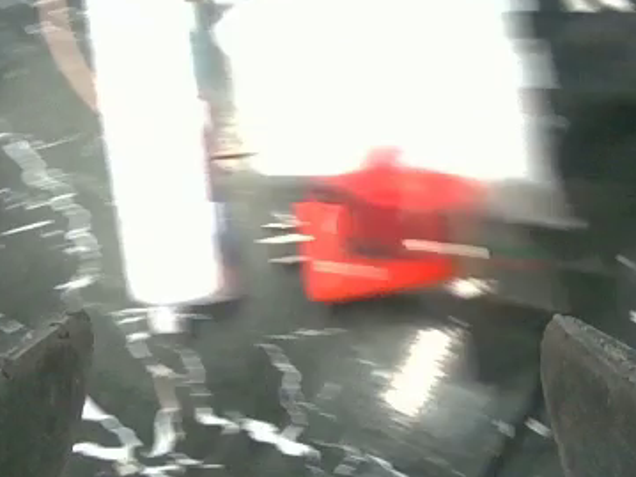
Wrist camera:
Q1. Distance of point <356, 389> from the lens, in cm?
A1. ~37.3 cm.

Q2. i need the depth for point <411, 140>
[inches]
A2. ~6.4 in.

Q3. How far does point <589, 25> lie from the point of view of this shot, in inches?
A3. ~8.1 in.

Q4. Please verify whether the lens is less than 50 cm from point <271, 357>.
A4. Yes.

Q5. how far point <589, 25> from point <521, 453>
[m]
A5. ~0.239 m.

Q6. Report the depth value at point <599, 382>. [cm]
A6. ~11.8 cm.

